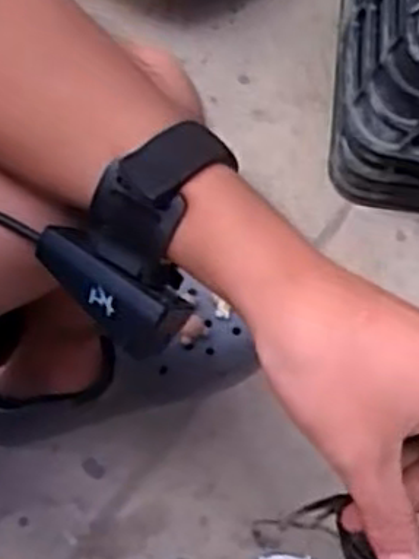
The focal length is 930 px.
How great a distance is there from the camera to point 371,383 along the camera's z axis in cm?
34.5

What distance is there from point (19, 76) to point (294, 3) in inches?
26.92

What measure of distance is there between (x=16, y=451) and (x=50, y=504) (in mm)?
54

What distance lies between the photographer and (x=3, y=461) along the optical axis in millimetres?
808

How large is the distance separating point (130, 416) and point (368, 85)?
1.157ft

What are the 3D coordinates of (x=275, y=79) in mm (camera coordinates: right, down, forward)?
(67, -205, 939)

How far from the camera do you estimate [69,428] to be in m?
0.818

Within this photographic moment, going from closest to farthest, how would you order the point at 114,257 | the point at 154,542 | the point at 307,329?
the point at 307,329, the point at 114,257, the point at 154,542

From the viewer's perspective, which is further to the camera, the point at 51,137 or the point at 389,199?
the point at 389,199

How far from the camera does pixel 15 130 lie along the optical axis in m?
0.368

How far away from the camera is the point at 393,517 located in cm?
36.1

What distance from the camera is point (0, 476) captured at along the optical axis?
805 millimetres

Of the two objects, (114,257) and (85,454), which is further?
(85,454)

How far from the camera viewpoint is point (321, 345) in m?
0.346

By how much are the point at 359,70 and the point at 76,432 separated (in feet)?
1.307

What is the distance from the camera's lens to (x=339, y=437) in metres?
0.352

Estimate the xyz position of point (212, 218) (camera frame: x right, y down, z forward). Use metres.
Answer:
(0.001, -0.023, 0.351)

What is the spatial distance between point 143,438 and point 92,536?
0.092 metres

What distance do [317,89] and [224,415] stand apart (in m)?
0.340

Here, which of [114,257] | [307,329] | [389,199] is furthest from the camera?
[389,199]

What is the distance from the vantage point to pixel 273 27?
0.979 metres

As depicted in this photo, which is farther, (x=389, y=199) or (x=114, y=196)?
(x=389, y=199)

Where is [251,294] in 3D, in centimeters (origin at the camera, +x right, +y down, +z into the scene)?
(1.6, 0.5, 34.8)
